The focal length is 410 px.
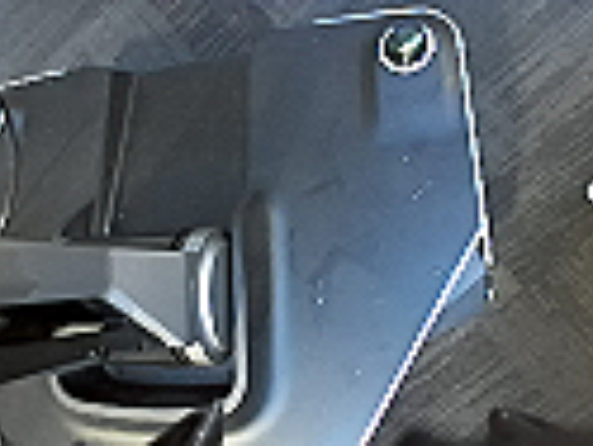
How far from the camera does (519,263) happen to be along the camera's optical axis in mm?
605

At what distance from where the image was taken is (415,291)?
383mm

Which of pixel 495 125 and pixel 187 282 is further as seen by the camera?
pixel 495 125

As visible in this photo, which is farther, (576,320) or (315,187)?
(576,320)

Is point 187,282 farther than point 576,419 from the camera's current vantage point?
No

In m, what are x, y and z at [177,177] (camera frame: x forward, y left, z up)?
(0.493, 0.143, 0.054)

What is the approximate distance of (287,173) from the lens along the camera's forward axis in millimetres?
433

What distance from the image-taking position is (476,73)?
2.206 feet

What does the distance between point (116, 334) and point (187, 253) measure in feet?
0.30

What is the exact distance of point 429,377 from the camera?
1.970ft

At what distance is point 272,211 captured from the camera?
0.42 m

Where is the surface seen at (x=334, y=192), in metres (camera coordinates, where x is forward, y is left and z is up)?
(0.417, -0.038, 0.031)

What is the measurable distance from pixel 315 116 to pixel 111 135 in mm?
265

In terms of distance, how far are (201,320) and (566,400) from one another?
1.662 feet

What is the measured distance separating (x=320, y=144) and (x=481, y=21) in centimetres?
43.9

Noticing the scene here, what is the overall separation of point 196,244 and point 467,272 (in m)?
0.26

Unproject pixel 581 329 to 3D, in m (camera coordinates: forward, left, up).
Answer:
(0.572, -0.387, -0.146)

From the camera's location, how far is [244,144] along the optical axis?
0.47 meters

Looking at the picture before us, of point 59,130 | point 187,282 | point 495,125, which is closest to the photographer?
point 187,282

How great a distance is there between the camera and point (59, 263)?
0.27 meters

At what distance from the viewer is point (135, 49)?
82.5 centimetres

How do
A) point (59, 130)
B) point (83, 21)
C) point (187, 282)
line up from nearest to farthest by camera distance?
point (187, 282) < point (59, 130) < point (83, 21)

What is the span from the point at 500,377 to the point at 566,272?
0.17m
